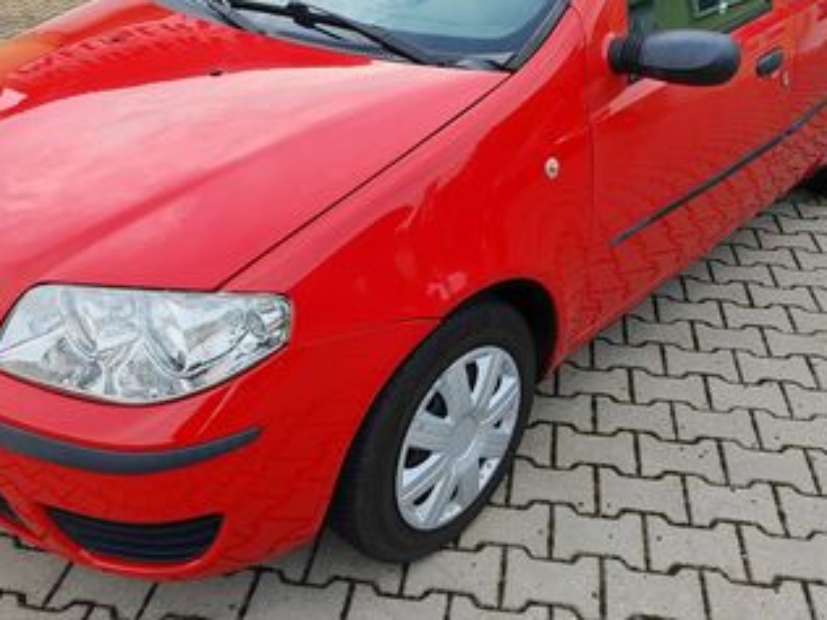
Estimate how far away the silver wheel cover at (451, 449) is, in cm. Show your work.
Edges: (505, 351), (410, 528)
Physical span: about 41.0 cm
Span in the image = sqrt((505 - 410)^2 + (528 - 351)^2) = 201 px
Focal length: about 850 px
Depth = focal length * physical span / span in the image = 850 * 41.0 / 201 = 173.4 cm
